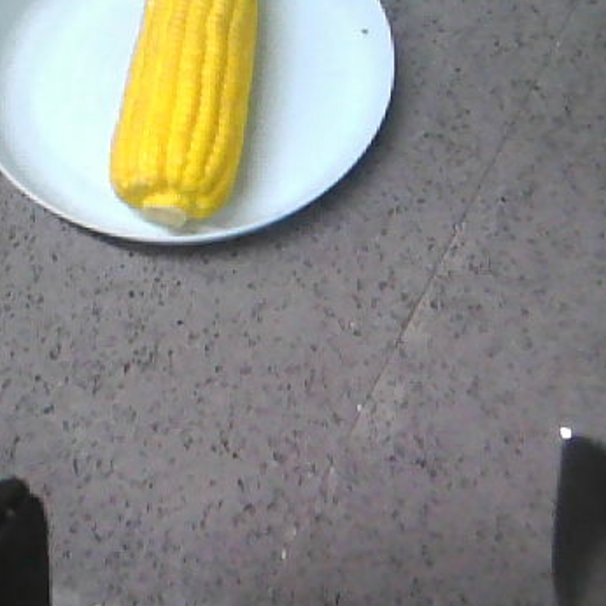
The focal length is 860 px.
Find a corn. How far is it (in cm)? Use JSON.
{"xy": [188, 58], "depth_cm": 34.5}
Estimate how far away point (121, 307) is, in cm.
35.1
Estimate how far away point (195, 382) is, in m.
0.338
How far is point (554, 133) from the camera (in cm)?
38.9
